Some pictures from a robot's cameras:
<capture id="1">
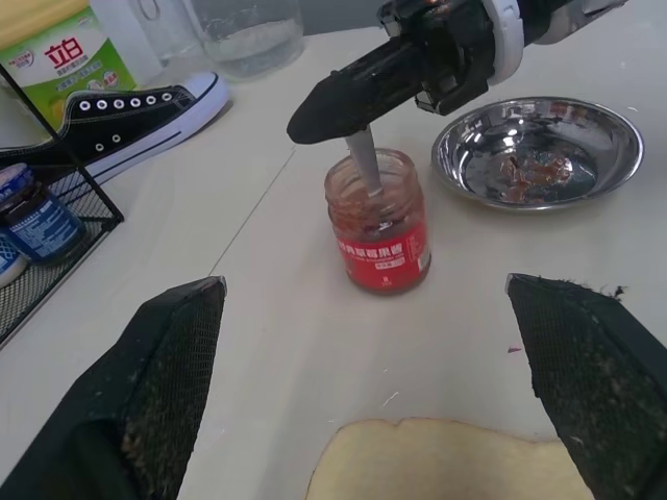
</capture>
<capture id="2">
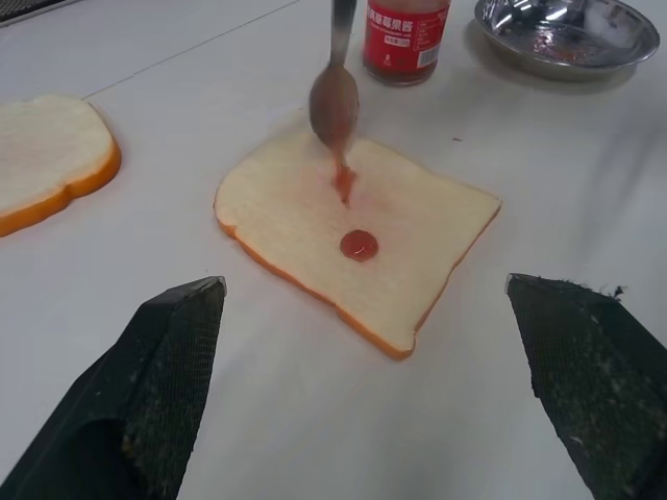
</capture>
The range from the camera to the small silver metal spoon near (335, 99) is 21 cm.
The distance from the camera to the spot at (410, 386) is 17 cm.
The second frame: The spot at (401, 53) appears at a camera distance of 29 cm.
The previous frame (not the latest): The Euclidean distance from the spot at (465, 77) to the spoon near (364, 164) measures 6 cm.
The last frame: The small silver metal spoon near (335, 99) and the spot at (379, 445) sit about 16 cm from each other.
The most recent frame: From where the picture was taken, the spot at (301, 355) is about 18 cm away.
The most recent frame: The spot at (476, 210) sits 23 cm from the camera.
